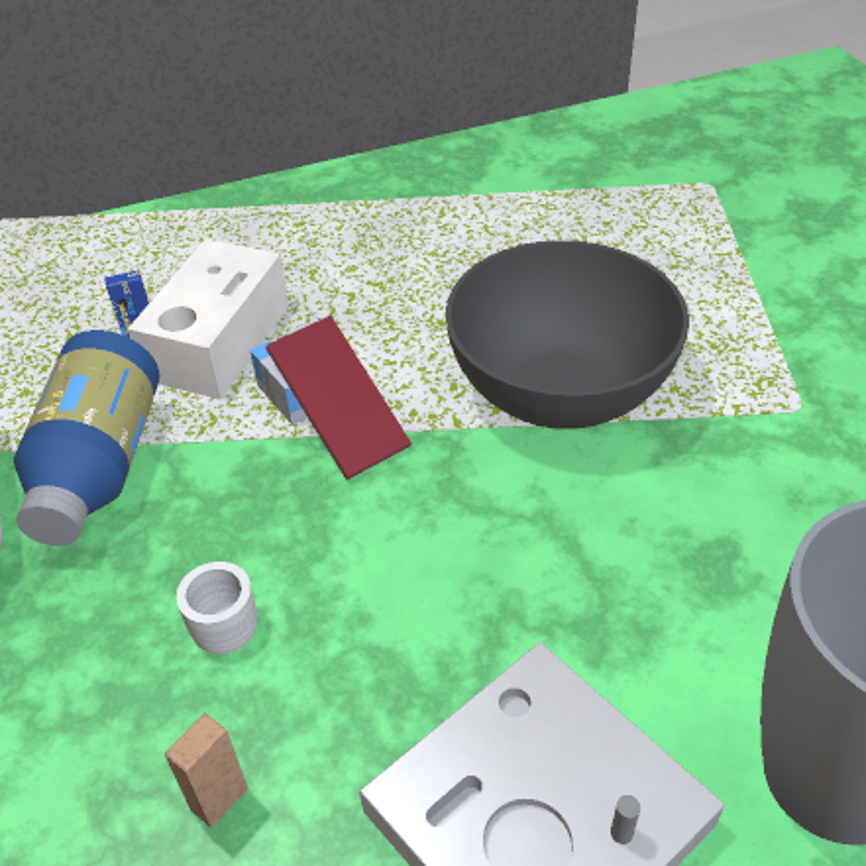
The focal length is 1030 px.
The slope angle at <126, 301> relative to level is 90°.
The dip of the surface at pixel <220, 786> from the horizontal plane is 90°.
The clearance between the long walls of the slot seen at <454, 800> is 9 millimeters.
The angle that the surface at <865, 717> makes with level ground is 89°.
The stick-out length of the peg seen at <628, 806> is 23 millimeters.
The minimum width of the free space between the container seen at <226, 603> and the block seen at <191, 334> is 136 millimeters.
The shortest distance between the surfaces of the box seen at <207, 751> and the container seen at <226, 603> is 57 millimeters.
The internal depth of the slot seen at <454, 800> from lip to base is 10 millimeters.
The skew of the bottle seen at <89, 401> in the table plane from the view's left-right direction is 87°.
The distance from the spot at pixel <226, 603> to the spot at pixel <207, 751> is 111 millimeters.
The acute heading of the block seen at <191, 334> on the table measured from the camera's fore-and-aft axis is 22°.
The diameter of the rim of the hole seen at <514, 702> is 13 millimeters.
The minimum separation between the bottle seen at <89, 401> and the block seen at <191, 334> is 12 millimeters.
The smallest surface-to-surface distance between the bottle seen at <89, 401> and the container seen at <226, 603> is 63 millimeters.
